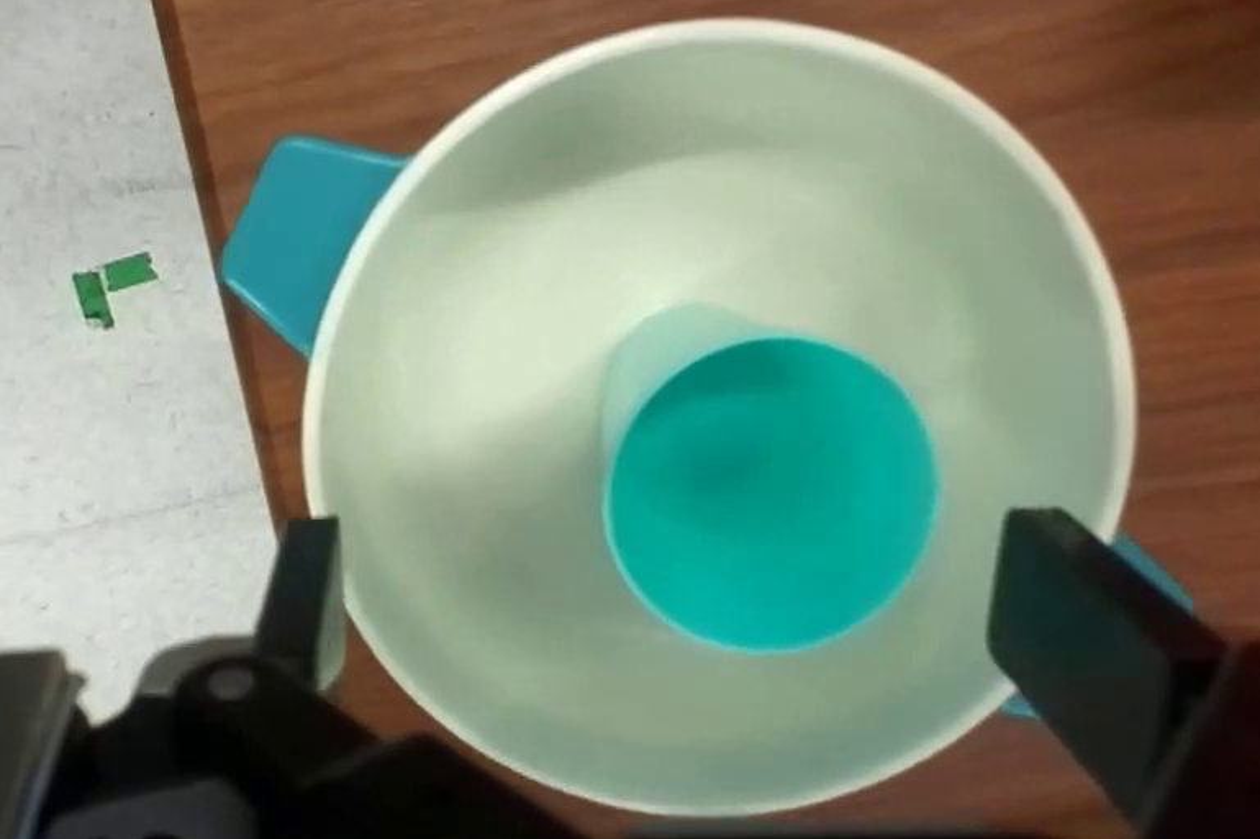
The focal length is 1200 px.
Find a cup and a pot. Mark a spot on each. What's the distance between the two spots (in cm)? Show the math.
Cup: pixel (769, 495), depth ≈ 18.3 cm
Pot: pixel (475, 379), depth ≈ 24.1 cm
Gap in the image plane ≈ 4.8 cm
Depth gap = 24.1 − 18.3 = 5.8 cm
Total distance = √(gap in the image plane² + depth gap²) = √(4.8² + 5.8²) = 7.5 cm
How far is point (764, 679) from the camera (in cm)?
21.5
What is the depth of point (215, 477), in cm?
103.3
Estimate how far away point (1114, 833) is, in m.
0.26
